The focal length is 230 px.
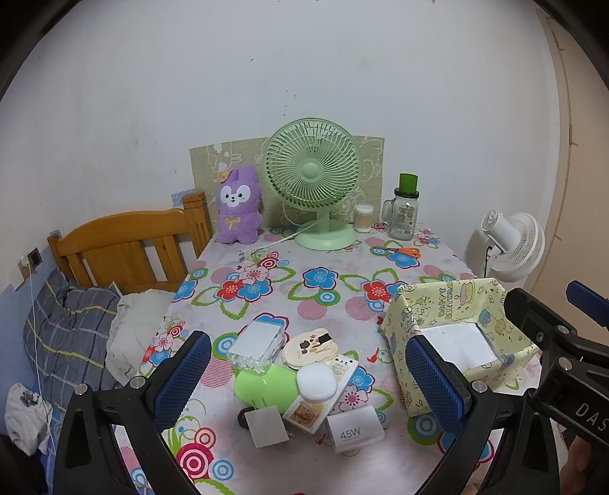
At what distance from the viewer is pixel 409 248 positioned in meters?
0.60

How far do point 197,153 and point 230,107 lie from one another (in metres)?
0.17

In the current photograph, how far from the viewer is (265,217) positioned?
2.416ft

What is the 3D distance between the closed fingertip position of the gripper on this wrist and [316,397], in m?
0.16

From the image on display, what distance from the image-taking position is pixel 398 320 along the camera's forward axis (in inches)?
11.38

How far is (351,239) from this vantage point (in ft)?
2.09

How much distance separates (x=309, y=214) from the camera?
2.431 ft

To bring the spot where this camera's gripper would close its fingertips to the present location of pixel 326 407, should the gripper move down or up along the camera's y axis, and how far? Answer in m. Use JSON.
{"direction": "down", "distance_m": 0.132}

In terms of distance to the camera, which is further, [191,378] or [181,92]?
[181,92]

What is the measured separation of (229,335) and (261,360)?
0.10 meters

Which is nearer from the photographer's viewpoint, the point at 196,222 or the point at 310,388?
the point at 310,388

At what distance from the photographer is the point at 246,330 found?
338 millimetres

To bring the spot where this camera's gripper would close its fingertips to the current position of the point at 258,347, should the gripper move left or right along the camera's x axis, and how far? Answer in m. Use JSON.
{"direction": "left", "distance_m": 0.066}

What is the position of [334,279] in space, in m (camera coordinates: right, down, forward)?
(0.058, 0.028, 0.494)

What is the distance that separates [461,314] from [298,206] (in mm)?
417

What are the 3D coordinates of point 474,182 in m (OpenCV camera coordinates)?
(0.644, -0.323, 0.691)

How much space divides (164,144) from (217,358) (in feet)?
2.17

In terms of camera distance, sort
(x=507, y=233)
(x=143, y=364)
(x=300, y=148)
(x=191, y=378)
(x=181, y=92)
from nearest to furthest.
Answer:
(x=191, y=378) → (x=143, y=364) → (x=300, y=148) → (x=181, y=92) → (x=507, y=233)

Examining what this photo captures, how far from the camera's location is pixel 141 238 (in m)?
0.69

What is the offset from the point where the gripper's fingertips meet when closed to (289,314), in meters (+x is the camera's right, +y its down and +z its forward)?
(-0.031, 0.051, 0.281)

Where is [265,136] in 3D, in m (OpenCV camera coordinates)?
(-0.120, -0.379, 0.602)

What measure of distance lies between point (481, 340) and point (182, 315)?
0.55 metres

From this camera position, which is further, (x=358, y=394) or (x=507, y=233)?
(x=507, y=233)

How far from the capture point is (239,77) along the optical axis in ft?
1.61

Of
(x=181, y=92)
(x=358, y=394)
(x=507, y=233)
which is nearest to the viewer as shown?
(x=358, y=394)

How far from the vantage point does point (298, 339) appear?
348 millimetres

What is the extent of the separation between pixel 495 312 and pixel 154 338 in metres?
0.59
